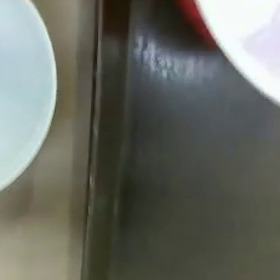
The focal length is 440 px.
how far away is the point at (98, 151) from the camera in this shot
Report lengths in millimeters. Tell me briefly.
Maybe 216 millimetres.
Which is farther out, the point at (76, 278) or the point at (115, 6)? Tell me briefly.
The point at (76, 278), by depth.
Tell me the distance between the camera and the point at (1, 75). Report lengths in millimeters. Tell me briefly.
216 millimetres from the camera.
